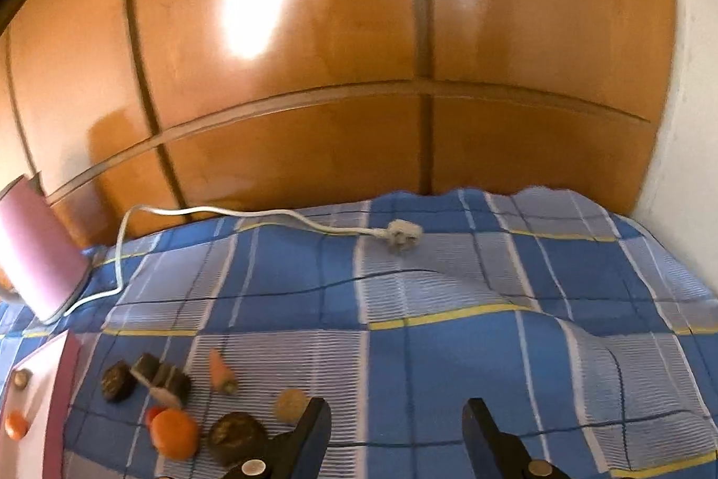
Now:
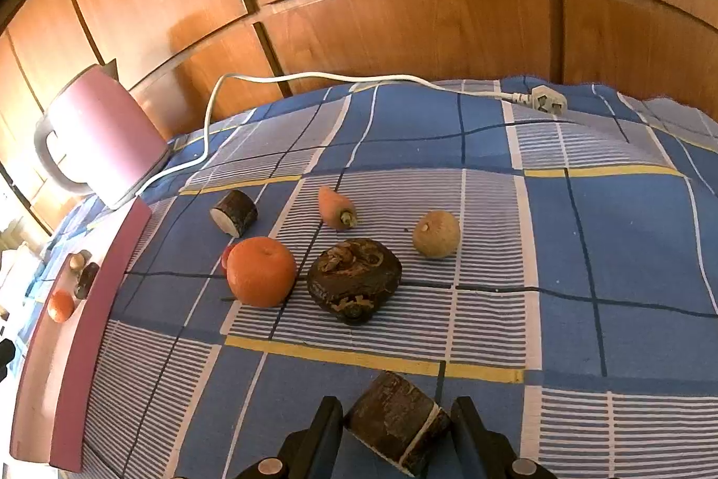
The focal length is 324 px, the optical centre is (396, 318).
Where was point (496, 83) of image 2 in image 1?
[366, 208]
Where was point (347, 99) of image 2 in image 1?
[233, 240]
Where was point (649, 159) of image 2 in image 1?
[483, 296]
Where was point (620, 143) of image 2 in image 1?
[458, 283]
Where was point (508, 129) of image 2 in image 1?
[357, 283]
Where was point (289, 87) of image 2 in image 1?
[188, 216]
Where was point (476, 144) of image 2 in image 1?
[331, 299]
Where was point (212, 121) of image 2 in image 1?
[125, 237]
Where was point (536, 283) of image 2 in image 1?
[365, 438]
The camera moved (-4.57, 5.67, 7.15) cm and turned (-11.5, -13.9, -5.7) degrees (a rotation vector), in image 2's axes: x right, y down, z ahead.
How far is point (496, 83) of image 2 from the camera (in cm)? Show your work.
Match in image 1: (366, 208)
Lens distortion: too large to triangulate
Estimated depth ≈ 29.8 cm
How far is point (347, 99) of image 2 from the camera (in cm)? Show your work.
Match in image 1: (233, 240)
Lens distortion: too large to triangulate
Estimated depth ≈ 30.4 cm
